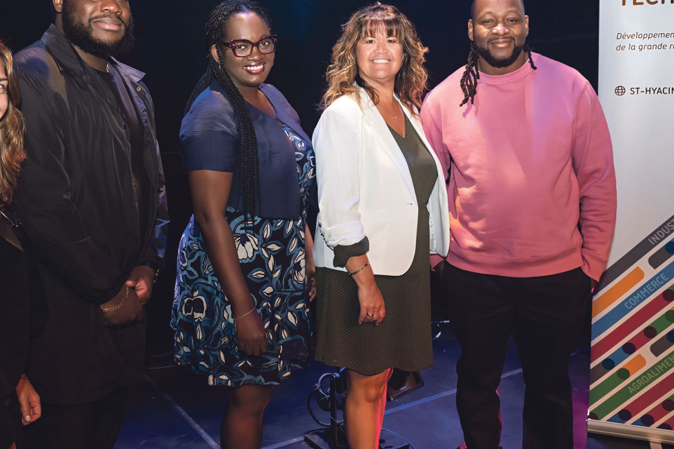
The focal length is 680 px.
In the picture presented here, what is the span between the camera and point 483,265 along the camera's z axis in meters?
2.32

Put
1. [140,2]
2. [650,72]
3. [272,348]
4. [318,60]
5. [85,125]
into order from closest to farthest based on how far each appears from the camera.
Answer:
1. [85,125]
2. [272,348]
3. [650,72]
4. [140,2]
5. [318,60]

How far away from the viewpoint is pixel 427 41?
177 inches

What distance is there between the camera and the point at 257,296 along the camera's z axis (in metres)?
2.07

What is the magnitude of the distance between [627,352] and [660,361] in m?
0.13

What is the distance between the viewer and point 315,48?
440cm

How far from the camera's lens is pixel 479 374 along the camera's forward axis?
2.43 metres

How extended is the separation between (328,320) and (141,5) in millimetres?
2302

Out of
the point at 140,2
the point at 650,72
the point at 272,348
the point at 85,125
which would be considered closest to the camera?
the point at 85,125

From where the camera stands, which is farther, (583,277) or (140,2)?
(140,2)

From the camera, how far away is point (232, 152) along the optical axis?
195cm

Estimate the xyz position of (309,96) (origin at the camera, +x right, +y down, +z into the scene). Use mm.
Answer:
(-181, -837, 4422)

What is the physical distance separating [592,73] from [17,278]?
143 inches

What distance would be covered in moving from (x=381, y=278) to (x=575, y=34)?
2646mm

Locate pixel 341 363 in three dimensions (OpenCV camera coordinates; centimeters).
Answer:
(2, 44, 218)

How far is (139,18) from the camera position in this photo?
11.8ft

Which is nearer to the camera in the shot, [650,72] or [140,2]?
[650,72]

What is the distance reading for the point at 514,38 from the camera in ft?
7.48

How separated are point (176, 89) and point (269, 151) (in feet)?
6.56

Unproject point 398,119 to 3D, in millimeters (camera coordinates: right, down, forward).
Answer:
(205, -351, 2260)

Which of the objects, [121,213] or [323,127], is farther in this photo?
[323,127]

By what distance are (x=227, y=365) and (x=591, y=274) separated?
4.17 feet

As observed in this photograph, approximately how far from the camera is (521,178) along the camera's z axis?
225cm
